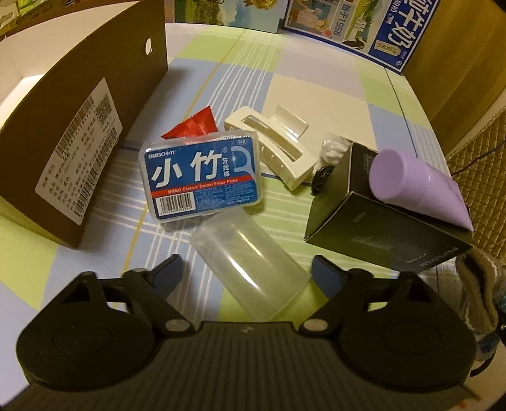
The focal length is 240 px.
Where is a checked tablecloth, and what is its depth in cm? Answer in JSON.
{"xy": [304, 95], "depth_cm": 28.0}
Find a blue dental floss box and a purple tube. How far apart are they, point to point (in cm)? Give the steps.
Blue dental floss box: at (202, 180), depth ≈ 16.0 cm
Purple tube: at (417, 187), depth ≈ 9.6 cm
Offset across the image ≈ 11.6 cm
Depth offset = 16.0 - 9.6 = 6.4 cm
Distance = sqrt(offset across the image^2 + depth offset^2) = sqrt(11.6^2 + 6.4^2) = 13.2 cm
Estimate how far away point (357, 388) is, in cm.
3.5
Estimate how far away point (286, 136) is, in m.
0.200
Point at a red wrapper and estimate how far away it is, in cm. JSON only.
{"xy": [193, 126], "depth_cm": 19.1}
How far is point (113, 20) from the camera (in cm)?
11.9
